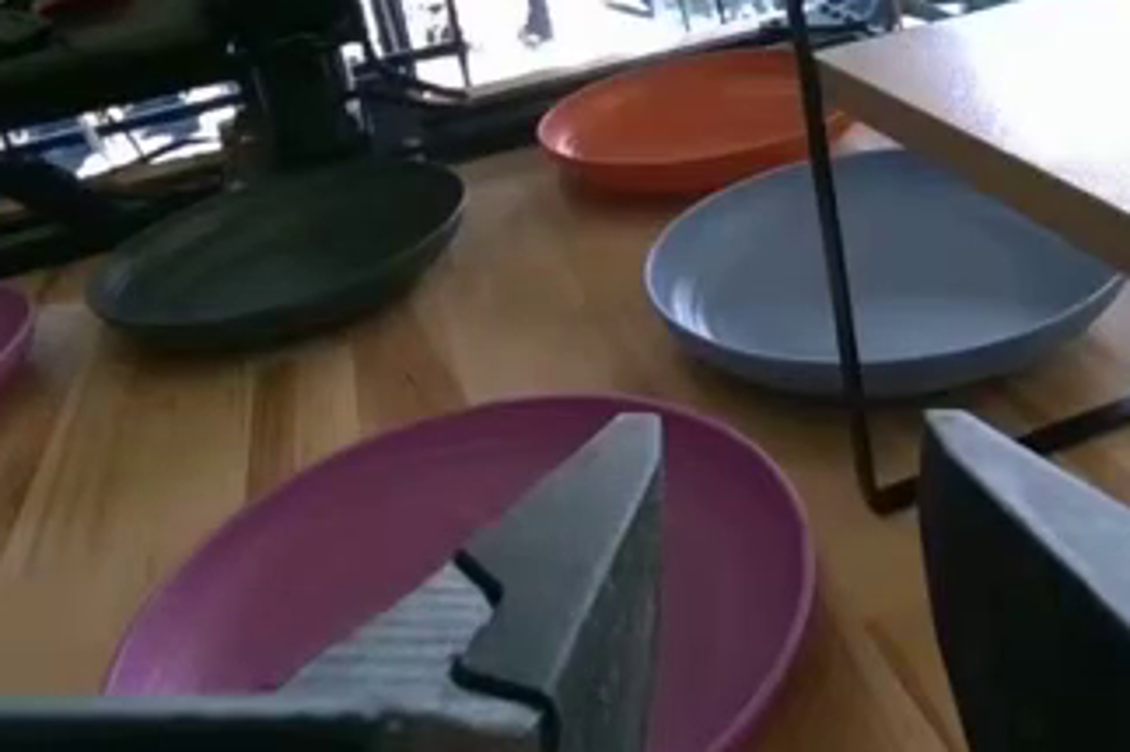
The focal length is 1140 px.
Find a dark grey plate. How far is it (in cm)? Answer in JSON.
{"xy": [299, 250], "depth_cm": 62.1}
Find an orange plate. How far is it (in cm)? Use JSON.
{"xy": [687, 124], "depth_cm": 71.5}
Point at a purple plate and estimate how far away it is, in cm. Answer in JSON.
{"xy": [330, 547], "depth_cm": 37.0}
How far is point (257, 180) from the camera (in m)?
0.679
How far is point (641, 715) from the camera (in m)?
0.088
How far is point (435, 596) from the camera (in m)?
0.068
